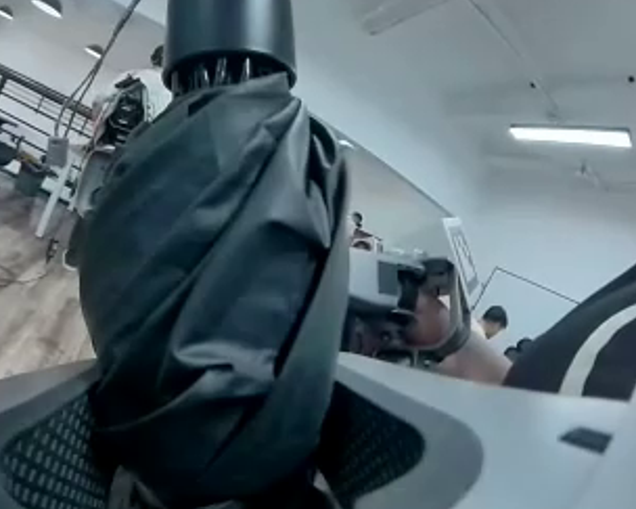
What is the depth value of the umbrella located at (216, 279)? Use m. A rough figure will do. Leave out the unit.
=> 0.08
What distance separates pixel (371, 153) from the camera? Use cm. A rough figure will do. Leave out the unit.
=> 395
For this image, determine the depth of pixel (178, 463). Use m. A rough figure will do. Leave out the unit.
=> 0.08
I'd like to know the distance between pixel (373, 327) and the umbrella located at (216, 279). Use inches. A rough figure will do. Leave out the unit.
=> 7
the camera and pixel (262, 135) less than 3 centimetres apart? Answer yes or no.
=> No.
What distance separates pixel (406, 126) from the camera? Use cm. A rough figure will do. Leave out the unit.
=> 397
